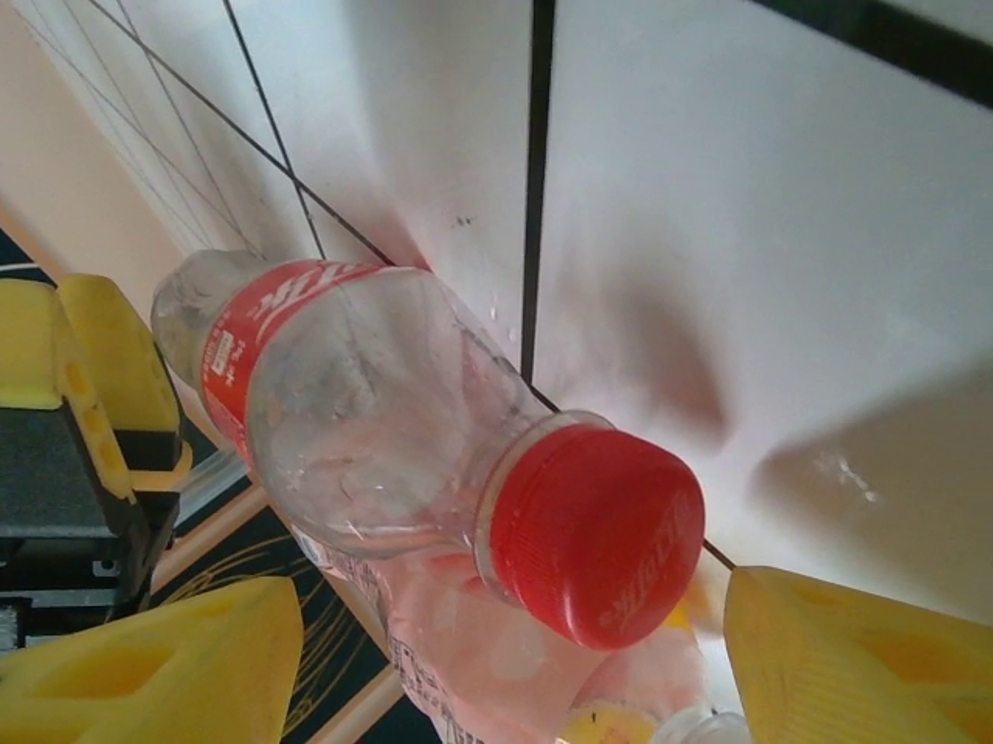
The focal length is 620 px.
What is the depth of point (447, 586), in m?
0.149
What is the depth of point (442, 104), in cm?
10.0
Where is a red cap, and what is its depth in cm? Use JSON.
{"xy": [598, 515], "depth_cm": 8.3}
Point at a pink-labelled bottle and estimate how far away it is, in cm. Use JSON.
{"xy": [394, 434], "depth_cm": 12.1}
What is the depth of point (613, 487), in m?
0.084
